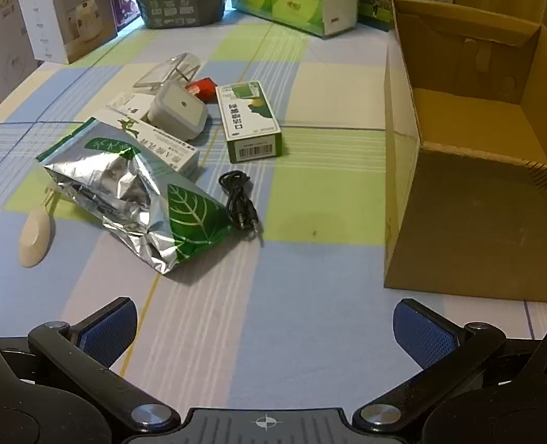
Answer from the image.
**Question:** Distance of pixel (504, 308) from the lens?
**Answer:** Roughly 26.7 centimeters.

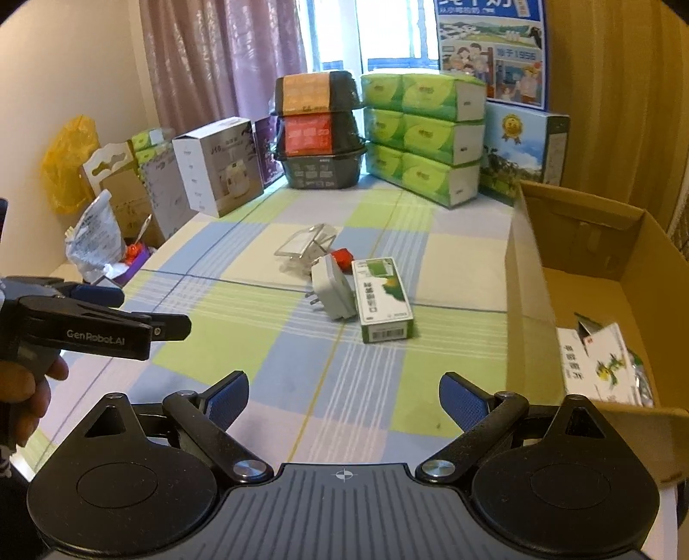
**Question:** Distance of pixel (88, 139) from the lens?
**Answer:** Roughly 103.7 centimeters.

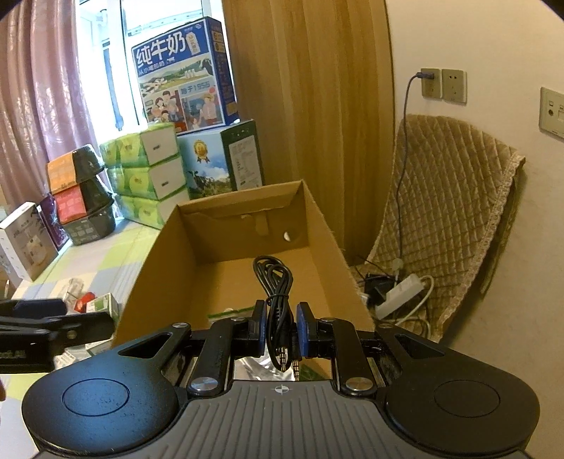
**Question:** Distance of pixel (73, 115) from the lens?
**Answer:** Roughly 107.7 centimeters.

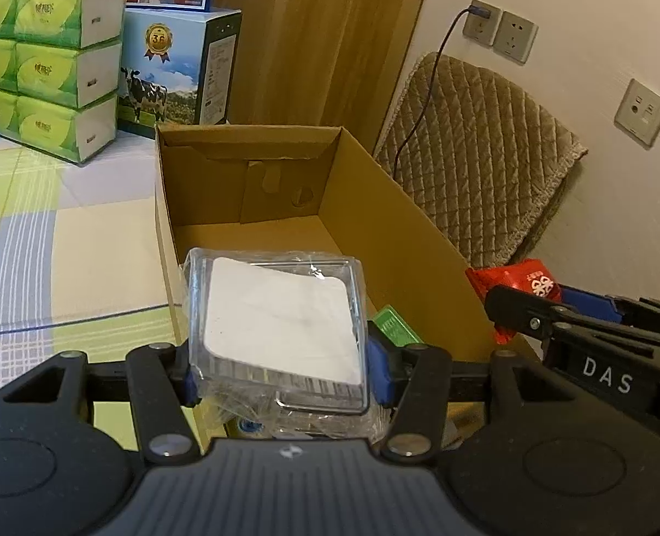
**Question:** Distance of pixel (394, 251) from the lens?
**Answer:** Roughly 39.8 centimeters.

